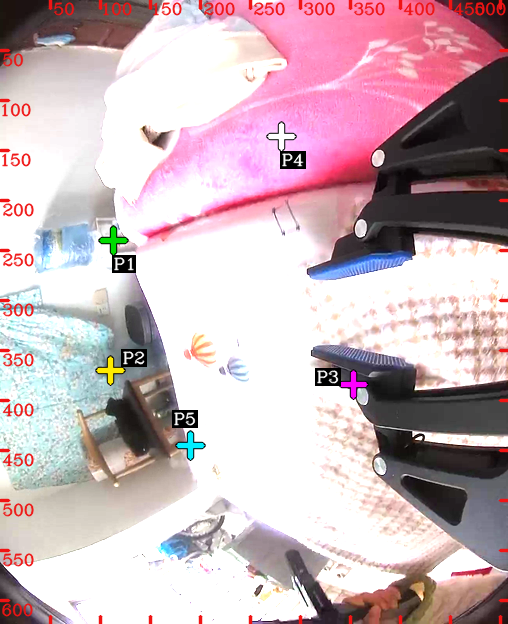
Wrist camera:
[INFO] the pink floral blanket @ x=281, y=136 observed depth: 172 millimeters.
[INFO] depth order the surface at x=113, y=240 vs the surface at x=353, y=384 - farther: The surface at x=113, y=240.
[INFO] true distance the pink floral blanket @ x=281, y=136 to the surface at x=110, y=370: 1602 millimeters.
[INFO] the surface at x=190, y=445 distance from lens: 495 millimeters.
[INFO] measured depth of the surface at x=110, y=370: 1315 millimeters.
